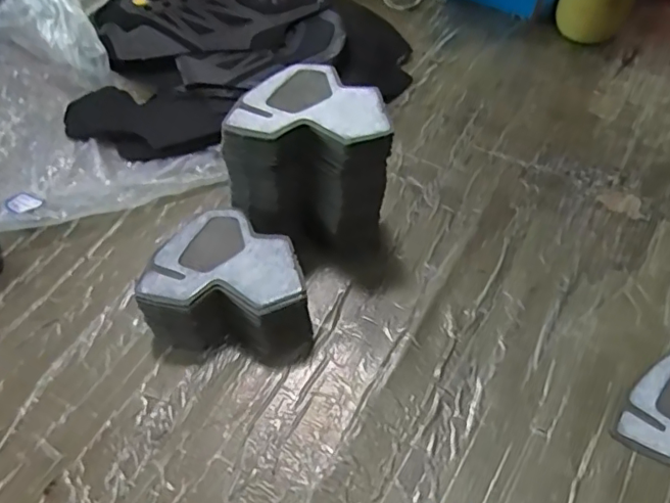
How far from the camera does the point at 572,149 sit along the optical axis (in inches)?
22.72

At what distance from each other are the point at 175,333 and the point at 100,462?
10.9cm

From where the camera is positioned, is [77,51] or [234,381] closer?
[234,381]

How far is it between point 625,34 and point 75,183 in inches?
25.02

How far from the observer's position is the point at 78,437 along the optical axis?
425mm

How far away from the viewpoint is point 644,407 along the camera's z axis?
42.6 centimetres

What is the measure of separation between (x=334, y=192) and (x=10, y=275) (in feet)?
0.995

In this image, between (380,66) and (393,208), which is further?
(380,66)

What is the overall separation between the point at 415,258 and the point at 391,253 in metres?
0.022

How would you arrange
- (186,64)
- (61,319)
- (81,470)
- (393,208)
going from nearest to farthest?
(81,470), (61,319), (393,208), (186,64)

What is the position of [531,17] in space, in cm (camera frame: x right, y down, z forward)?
(23.6, -28.0, 68.3)

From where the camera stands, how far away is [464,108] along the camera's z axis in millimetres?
614

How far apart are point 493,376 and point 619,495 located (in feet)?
0.376

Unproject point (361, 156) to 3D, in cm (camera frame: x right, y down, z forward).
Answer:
(2.0, -7.1, 42.8)

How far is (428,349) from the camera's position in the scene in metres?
0.463

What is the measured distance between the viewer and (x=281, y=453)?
420 millimetres

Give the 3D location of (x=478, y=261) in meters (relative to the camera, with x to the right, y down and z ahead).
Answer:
(0.128, 0.009, 0.508)

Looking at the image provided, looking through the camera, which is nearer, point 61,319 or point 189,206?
point 61,319

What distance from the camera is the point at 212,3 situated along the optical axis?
63.0 cm

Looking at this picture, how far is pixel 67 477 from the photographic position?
409 millimetres

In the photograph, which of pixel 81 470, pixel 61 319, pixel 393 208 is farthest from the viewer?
pixel 393 208

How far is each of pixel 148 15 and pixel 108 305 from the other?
32.4 centimetres

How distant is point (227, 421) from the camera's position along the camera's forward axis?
1.420 feet
